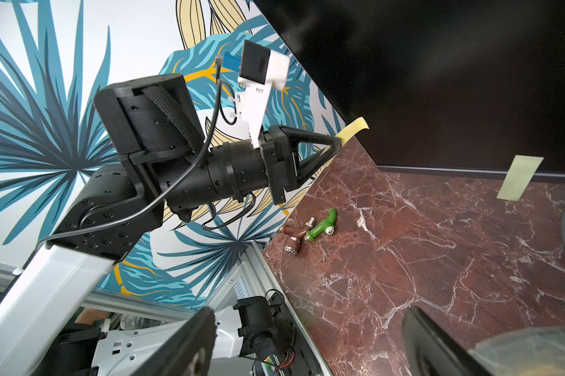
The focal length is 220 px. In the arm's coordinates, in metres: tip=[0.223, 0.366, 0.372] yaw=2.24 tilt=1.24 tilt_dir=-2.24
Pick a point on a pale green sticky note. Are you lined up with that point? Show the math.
Pale green sticky note: pixel (525, 165)
Going straight down, the gripper lands at: (449, 371)
Offset right in the picture ≈ 0.150 m
Offset up in the picture ≈ 0.136 m
Picture right, in the arm's axes = (cos(yaw), sin(yaw)) = (cos(2.24), sin(2.24)) = (-0.620, 0.784)
Picture up, in the arm's axes = (-sin(yaw), cos(yaw)) = (-0.784, -0.620)
Move = offset right × picture right + offset up × picture up = 0.150 × (-0.620, 0.784) + 0.136 × (-0.784, -0.620) = (-0.200, 0.033) m
Goal = tip + move = (0.223, 0.366) + (-0.200, 0.033) = (0.023, 0.399) m
Length of the move = √((-0.200)² + 0.033²) = 0.203 m
Lined up (within 0.02 m)? 0.203 ≥ 0.02, so no
